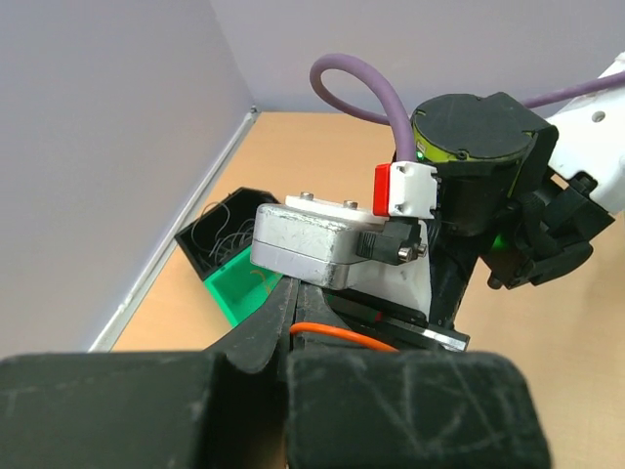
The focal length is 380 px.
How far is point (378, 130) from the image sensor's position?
77.1cm

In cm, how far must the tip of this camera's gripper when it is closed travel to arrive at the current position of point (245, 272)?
45.0

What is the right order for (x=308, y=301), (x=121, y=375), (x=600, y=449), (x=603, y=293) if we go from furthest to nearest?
1. (x=603, y=293)
2. (x=600, y=449)
3. (x=308, y=301)
4. (x=121, y=375)

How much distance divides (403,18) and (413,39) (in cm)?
4.1

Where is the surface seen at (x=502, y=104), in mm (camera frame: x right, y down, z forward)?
(95, -69, 193)

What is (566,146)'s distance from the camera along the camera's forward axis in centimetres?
23.4

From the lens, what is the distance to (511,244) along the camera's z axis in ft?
0.78

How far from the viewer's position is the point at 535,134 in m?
0.18

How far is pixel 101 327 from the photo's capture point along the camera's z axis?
0.65 metres

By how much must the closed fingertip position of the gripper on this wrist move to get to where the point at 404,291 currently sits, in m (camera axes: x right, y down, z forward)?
(0.044, 0.006, 0.013)

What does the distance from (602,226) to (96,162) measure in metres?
0.65

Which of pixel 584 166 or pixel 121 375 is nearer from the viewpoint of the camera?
pixel 121 375

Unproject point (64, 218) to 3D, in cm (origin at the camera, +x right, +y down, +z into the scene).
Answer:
(-37.4, -3.2, 56.5)

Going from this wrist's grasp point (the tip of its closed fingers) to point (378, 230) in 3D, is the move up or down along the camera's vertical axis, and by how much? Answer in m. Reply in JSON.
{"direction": "up", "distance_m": 0.020}

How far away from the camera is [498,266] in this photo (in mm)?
257

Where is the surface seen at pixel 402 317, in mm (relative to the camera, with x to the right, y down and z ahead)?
(38, 34, 167)

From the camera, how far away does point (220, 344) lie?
0.273 ft

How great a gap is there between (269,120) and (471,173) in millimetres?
776

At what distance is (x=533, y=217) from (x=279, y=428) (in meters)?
0.21

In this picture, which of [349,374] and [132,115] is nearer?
[349,374]

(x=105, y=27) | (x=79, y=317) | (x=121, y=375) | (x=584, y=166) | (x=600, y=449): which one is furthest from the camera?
(x=79, y=317)

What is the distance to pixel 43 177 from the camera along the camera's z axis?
1.735 ft

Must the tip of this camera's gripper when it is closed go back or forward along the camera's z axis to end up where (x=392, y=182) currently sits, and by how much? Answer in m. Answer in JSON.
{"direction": "back", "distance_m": 0.019}

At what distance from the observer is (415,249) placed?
0.454 ft

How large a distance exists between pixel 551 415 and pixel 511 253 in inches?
11.72

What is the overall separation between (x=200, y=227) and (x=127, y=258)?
6.31 inches

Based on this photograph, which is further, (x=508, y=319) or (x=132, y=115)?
(x=132, y=115)
